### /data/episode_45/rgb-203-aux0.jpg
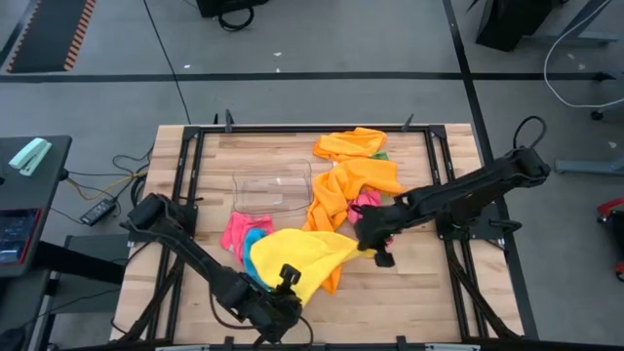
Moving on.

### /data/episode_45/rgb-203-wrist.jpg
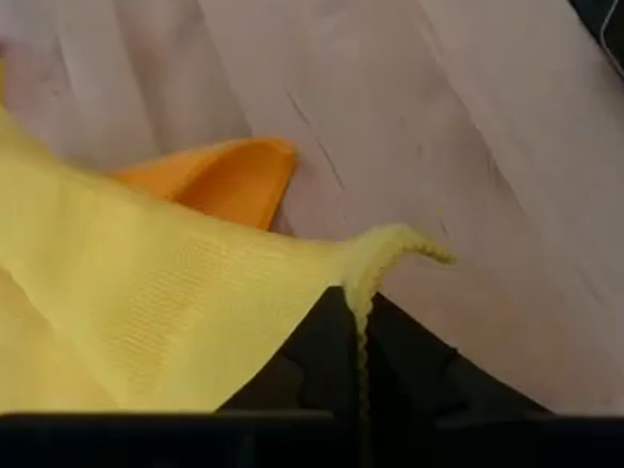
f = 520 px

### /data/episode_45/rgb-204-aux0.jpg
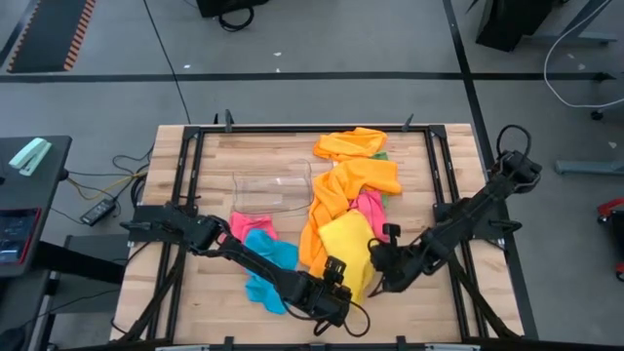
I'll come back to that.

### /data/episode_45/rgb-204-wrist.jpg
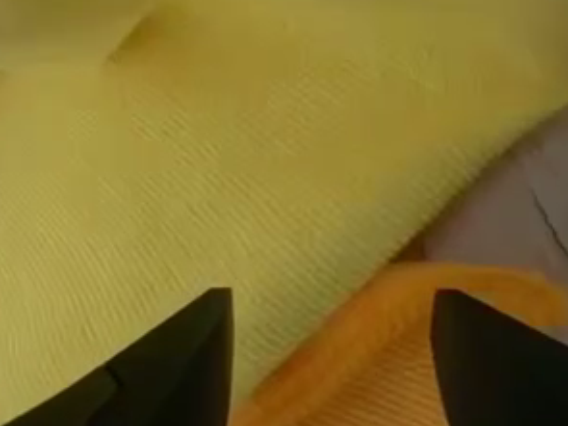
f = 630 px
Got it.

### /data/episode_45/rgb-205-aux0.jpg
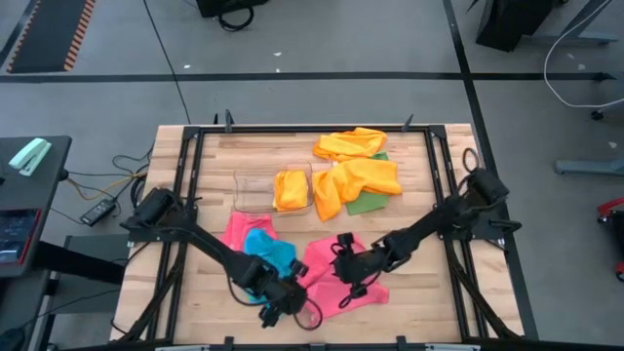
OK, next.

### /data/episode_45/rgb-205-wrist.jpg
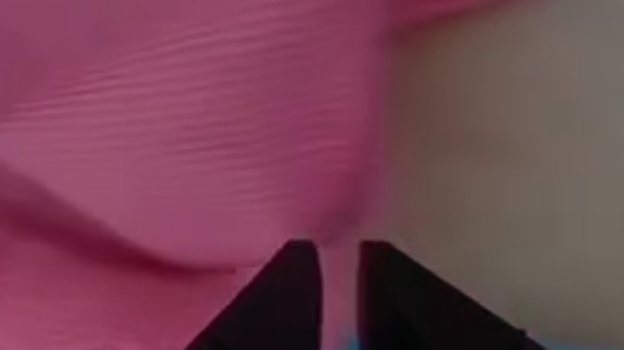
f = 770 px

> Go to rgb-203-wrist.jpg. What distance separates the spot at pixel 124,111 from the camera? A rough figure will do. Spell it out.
Thirty centimetres
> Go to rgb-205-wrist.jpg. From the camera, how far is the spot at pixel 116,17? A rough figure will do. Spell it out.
Eighteen centimetres
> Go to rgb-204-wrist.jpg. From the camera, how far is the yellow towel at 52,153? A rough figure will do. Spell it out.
Eighteen centimetres
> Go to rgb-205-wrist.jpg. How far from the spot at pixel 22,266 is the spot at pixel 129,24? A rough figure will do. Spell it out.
Six centimetres
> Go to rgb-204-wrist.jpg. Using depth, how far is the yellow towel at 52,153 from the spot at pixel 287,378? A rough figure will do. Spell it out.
Ten centimetres
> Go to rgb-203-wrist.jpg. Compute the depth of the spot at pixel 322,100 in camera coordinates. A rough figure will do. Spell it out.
Twenty-six centimetres
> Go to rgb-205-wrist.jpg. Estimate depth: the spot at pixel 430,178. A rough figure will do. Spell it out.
Seventeen centimetres
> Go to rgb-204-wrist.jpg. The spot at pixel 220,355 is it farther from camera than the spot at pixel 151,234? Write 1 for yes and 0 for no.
0
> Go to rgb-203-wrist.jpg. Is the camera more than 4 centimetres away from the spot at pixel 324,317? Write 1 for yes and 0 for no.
1
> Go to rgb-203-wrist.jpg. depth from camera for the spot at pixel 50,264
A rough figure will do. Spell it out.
Nineteen centimetres
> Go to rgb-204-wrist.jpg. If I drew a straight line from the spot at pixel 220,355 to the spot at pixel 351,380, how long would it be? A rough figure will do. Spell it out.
Six centimetres
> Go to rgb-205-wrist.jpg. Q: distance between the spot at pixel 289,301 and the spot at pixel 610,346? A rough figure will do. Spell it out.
Ten centimetres
